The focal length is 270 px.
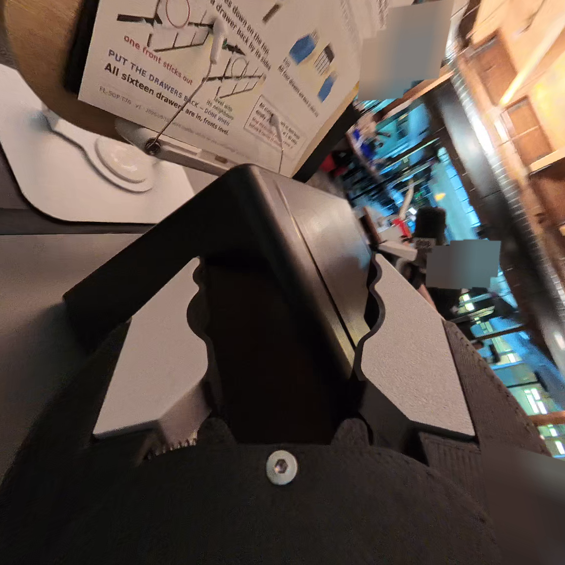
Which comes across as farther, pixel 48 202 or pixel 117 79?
pixel 48 202

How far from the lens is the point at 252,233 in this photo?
144 mm

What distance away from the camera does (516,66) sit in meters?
4.565

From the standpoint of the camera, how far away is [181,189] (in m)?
0.423

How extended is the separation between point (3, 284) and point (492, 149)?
6.642 m

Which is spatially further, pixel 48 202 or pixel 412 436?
pixel 48 202

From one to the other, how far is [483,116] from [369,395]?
265.03 inches

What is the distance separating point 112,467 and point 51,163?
33.0 cm

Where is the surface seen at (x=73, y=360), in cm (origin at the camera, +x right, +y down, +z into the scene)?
(-17.2, 6.4, 23.0)

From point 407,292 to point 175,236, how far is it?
0.133 meters

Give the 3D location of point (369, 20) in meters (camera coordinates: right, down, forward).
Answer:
(0.088, -0.266, 0.269)

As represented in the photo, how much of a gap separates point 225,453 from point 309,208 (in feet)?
0.548

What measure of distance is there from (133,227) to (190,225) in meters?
0.215

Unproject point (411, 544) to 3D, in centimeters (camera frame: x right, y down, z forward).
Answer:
(2.0, 4.0, 4.2)

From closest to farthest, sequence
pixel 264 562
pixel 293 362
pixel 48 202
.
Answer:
1. pixel 264 562
2. pixel 293 362
3. pixel 48 202

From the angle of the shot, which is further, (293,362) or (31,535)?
(293,362)

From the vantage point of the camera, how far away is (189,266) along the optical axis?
0.120 m

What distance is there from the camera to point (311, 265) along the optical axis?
0.510 feet

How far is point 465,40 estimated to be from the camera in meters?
4.781

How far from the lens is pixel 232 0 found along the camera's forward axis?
0.571 feet

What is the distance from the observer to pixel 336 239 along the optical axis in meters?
0.215

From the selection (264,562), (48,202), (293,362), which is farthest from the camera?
(48,202)

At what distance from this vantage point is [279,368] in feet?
0.504
